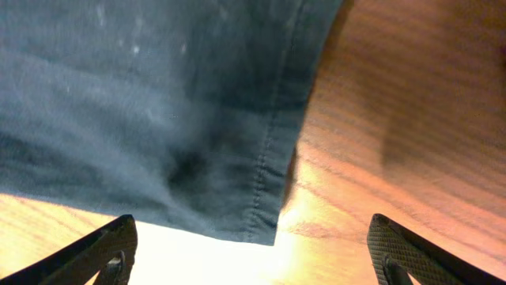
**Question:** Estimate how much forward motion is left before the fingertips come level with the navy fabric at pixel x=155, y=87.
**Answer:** about 48 mm

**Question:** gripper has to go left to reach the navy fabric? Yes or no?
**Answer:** yes

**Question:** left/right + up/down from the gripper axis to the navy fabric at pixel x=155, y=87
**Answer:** 45 mm left; 44 mm up

